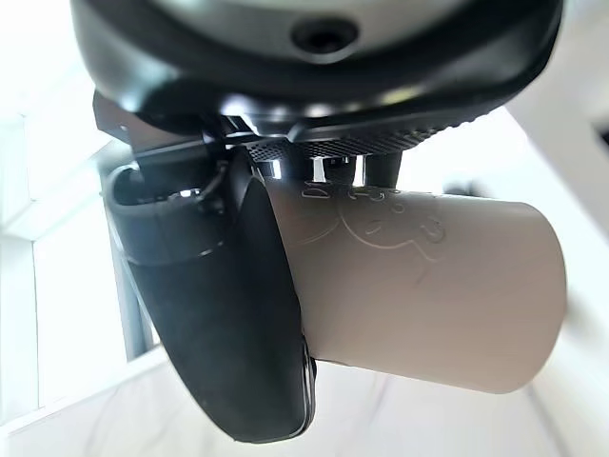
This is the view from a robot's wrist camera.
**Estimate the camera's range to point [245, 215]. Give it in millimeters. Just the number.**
63

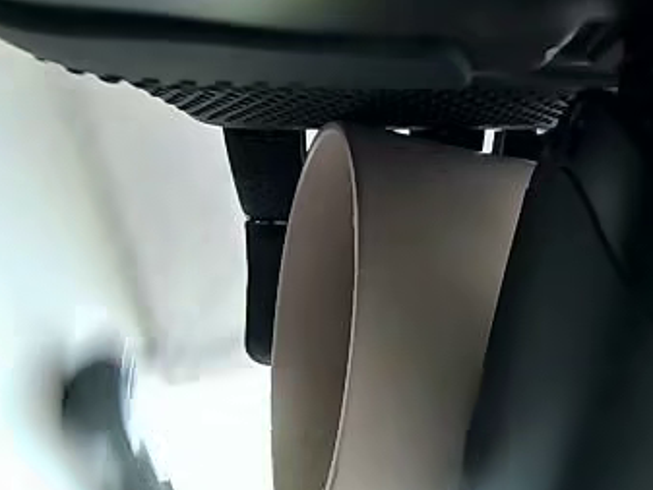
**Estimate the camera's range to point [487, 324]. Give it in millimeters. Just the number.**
93

